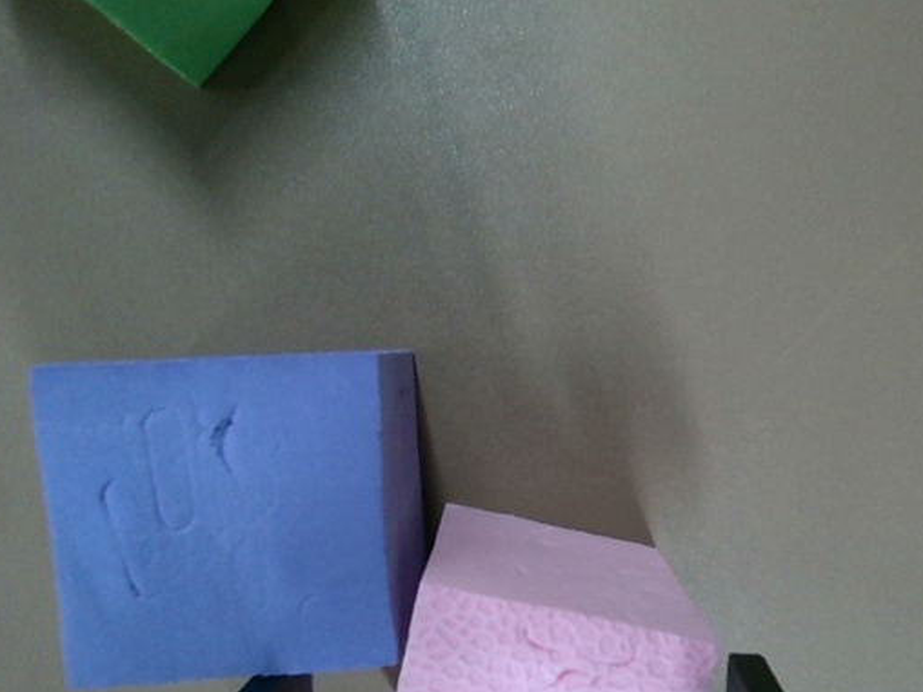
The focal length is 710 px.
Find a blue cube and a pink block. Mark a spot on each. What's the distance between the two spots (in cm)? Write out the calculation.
Blue cube: pixel (233, 496), depth ≈ 12.2 cm
Pink block: pixel (560, 669), depth ≈ 13.5 cm
Gap across the image ≈ 6.7 cm
Depth gap = 13.5 − 12.2 = 1.3 cm
Straight-line distance = √(gap across the image² + depth gap²) = √(6.7² + 1.3²) = 6.8 cm
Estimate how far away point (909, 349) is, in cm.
19.8
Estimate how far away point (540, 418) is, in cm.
19.1
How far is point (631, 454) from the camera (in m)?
0.195
